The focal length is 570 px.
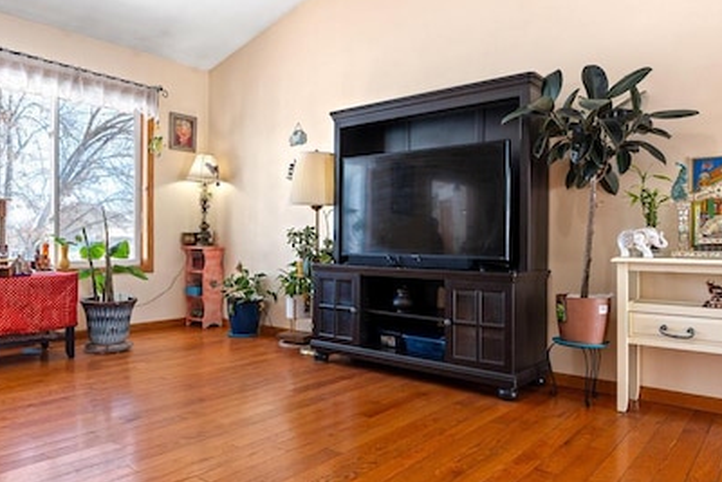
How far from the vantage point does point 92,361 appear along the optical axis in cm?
387

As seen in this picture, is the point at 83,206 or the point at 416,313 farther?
the point at 83,206

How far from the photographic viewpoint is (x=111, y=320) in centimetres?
423

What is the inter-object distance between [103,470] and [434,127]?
307cm

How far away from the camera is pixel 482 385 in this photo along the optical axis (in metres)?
3.50

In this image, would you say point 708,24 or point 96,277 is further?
point 96,277

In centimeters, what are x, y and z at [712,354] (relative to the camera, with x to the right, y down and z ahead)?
(184, 61, 315)

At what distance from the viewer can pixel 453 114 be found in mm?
4034

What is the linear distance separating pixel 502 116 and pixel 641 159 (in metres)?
0.84

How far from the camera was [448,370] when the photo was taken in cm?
342

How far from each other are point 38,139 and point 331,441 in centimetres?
374

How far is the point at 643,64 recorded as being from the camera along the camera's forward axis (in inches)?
135

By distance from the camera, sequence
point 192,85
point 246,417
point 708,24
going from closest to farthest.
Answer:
point 246,417, point 708,24, point 192,85

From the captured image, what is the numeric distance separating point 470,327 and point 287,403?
116 centimetres

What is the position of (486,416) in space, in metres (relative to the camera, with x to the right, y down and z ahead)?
(0.63, 0.89, 2.88)

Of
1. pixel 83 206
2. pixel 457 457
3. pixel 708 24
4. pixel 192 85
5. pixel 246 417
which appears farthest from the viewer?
pixel 192 85

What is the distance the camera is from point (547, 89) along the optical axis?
330cm

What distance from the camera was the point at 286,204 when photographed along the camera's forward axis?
17.0 feet

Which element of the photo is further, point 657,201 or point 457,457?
point 657,201

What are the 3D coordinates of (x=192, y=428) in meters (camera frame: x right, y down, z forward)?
(-0.78, 0.87, 2.50)

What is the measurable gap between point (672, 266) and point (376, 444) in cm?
168

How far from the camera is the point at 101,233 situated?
4.95 meters

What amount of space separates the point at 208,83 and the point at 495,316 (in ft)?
13.3
